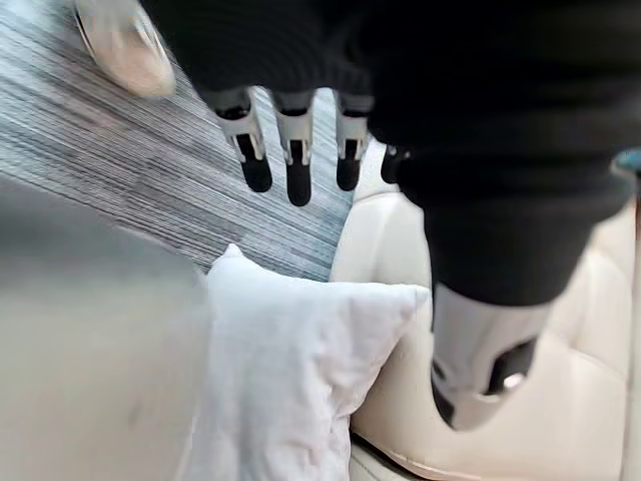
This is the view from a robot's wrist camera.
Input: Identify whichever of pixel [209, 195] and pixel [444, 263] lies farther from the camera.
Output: pixel [209, 195]
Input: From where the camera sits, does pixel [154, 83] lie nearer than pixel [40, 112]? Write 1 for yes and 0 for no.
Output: 0
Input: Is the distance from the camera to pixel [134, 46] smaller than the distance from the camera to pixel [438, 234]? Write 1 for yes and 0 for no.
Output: 0
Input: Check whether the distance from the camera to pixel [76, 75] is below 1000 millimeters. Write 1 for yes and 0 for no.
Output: 1
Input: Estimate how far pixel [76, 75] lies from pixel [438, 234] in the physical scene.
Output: 706 millimeters
